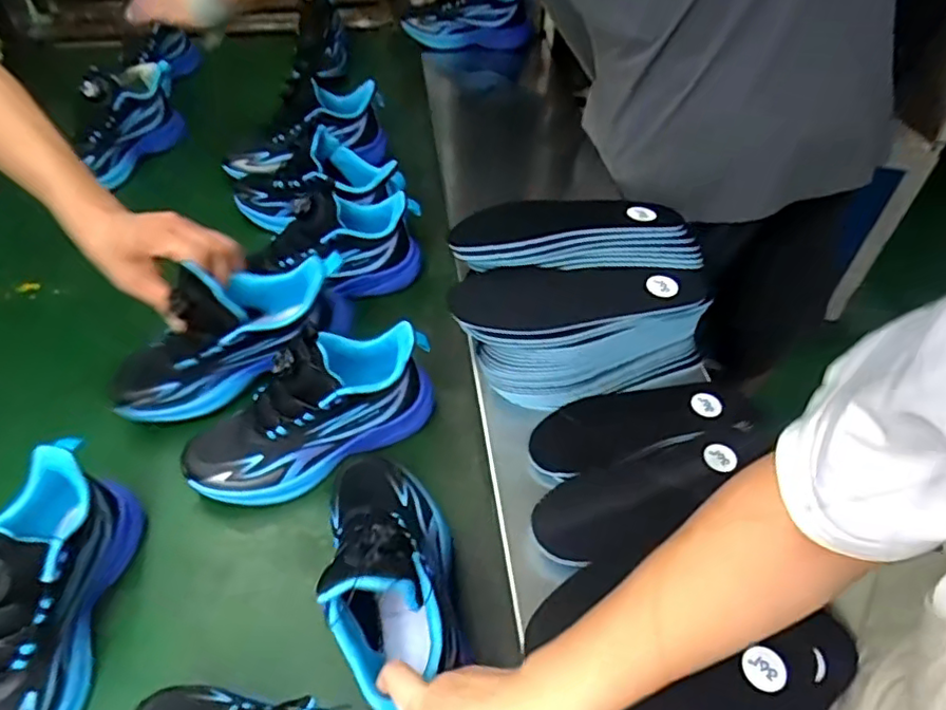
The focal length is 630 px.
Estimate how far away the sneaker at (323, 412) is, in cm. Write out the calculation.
Edge pixels: (186, 480), (428, 346)
Real size parallel to the image plane ~ 24.7 cm
Size in pixels = sqrt((428 - 186)**2 + (480 - 346)**2) = 277 px
Distance = focal length * real size / size in pixels = 630 * 24.7 / 277 = 56.2 cm
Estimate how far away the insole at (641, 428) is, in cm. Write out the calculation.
Edge pixels: (531, 462), (752, 400)
Real size parallel to the image plane ~ 21.5 cm
Size in pixels = sqrt((752 - 531)**2 + (462 - 400)**2) = 230 px
Distance = focal length * real size / size in pixels = 630 * 21.5 / 230 = 58.9 cm
